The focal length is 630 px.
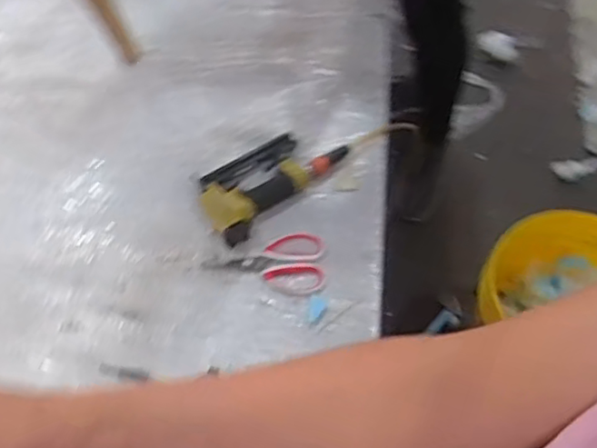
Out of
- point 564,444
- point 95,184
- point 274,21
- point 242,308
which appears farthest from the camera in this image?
point 274,21

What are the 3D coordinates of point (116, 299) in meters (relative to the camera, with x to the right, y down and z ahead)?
(-0.279, 0.116, 0.944)

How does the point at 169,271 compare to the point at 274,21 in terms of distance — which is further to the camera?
the point at 274,21

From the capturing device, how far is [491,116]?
5.981ft

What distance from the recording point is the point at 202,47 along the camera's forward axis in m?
1.177

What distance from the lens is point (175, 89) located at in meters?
1.112

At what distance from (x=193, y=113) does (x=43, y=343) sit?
18.14 inches

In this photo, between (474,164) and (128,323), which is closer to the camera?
(128,323)

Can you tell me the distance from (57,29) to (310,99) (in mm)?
500

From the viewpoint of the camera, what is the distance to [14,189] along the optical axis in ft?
3.355

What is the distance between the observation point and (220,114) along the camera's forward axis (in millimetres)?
1093

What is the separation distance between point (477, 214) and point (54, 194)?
110.5cm

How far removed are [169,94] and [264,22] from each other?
25.0 cm

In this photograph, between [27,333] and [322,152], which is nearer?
[27,333]

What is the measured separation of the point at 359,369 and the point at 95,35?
3.168ft

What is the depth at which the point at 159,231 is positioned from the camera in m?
0.987

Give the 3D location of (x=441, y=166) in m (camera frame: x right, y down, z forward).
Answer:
(0.391, -0.157, 1.774)

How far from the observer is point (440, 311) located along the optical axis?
5.051 ft

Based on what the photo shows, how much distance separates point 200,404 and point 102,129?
795 millimetres

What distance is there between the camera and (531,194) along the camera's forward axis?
5.653 ft

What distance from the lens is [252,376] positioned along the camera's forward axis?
377 millimetres

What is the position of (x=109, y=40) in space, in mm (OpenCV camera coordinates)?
(-335, -325, 1096)

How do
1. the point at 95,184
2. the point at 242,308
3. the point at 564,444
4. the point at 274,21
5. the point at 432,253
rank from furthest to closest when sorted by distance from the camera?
the point at 432,253
the point at 274,21
the point at 95,184
the point at 242,308
the point at 564,444
